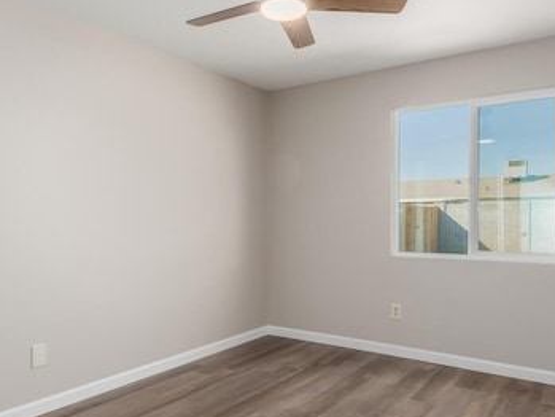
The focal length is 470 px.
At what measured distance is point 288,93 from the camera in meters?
4.59

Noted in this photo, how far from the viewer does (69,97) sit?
289 centimetres

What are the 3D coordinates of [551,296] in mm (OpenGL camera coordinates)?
(1889, -620, -3330)

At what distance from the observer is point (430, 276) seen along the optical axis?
150 inches

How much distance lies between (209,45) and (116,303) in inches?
76.7

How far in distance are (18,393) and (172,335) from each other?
1.21 meters

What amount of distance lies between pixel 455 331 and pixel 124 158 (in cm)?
280

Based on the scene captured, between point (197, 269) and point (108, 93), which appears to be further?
point (197, 269)

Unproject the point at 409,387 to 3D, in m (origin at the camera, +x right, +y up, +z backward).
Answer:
(0.89, -1.22, -3.18)

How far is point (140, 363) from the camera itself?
3305 millimetres

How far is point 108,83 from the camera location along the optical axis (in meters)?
3.14

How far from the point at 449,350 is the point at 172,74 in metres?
3.04

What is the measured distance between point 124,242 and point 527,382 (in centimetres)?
298

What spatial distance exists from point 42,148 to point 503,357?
3.46 m

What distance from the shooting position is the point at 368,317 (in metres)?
4.07

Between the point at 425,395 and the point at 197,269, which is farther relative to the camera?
the point at 197,269

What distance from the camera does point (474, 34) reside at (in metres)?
3.31

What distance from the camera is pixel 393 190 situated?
4022 millimetres

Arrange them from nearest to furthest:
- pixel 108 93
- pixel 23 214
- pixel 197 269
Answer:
pixel 23 214
pixel 108 93
pixel 197 269

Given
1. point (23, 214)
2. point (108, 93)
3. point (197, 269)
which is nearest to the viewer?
point (23, 214)

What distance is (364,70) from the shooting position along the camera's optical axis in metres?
4.09

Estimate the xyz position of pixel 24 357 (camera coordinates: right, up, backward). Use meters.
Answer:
(-1.47, -0.86, -2.61)

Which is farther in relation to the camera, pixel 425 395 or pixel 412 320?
pixel 412 320
